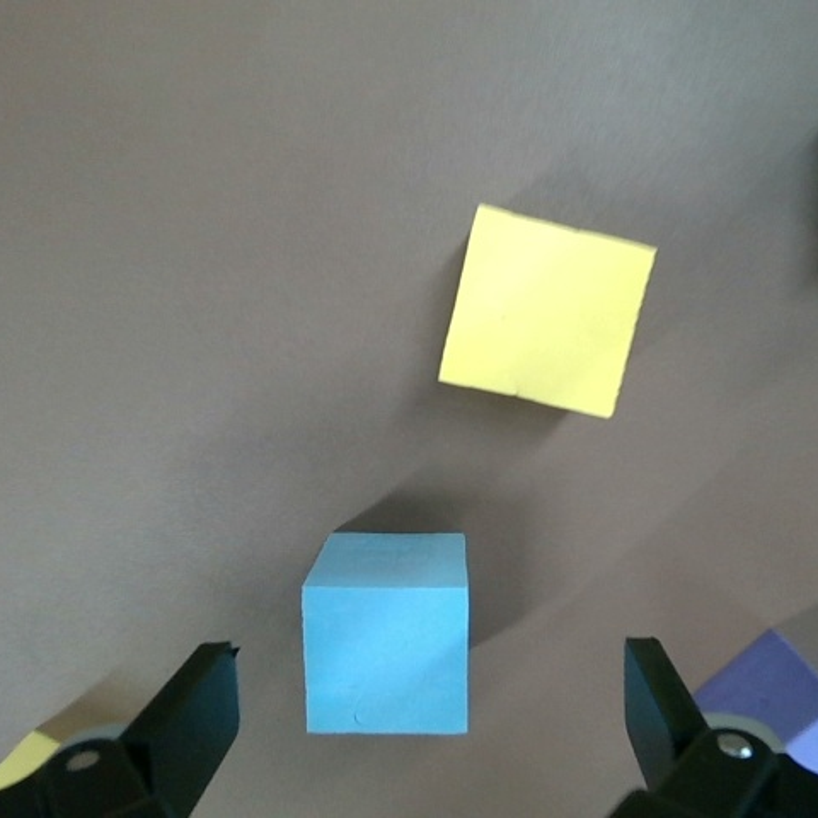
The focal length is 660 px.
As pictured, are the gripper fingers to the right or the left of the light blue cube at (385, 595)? right
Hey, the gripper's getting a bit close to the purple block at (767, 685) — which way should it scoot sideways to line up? right
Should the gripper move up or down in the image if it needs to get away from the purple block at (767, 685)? up
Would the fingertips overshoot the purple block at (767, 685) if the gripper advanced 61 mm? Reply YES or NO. NO
